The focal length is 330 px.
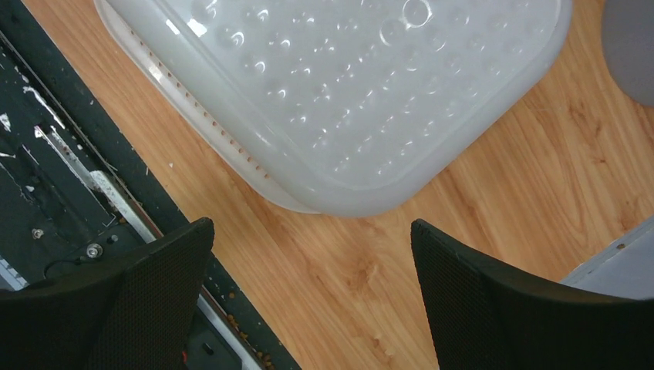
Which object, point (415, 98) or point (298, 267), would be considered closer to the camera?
point (415, 98)

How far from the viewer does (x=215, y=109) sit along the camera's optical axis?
183mm

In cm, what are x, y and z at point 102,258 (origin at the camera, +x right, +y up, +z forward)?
(-21.0, -7.2, 31.2)

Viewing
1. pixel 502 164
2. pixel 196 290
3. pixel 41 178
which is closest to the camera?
pixel 196 290

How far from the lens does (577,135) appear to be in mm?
384

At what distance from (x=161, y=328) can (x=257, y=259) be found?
242mm

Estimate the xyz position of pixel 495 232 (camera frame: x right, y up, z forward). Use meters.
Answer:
(0.199, -0.057, 0.384)

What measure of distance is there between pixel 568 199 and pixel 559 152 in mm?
59

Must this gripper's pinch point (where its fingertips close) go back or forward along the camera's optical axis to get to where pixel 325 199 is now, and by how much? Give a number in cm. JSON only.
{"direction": "forward", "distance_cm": 4.7}

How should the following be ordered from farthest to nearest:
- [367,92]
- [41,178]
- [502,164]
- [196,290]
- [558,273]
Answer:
[558,273]
[502,164]
[41,178]
[367,92]
[196,290]

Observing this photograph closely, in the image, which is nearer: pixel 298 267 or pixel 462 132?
pixel 462 132

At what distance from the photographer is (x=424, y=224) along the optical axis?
137 millimetres

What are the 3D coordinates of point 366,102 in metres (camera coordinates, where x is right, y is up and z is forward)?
(0.024, 0.046, 0.190)

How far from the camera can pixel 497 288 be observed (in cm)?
7.5

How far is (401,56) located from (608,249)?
0.438 metres

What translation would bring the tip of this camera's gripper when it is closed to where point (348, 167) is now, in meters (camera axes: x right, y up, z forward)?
(0.020, 0.029, 0.045)

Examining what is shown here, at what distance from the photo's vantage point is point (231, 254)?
13.29 inches

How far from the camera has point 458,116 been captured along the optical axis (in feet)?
0.652

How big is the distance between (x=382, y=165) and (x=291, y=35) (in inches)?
3.47

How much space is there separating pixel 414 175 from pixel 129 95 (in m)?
0.266

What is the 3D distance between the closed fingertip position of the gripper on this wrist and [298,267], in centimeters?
21.5

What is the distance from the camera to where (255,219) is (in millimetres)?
337

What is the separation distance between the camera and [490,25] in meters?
0.193

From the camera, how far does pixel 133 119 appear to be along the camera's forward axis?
30.6 cm

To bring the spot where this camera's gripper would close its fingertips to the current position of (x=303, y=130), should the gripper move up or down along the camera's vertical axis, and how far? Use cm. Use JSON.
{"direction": "up", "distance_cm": 4.9}

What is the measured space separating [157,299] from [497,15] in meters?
0.222

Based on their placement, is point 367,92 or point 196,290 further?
point 367,92
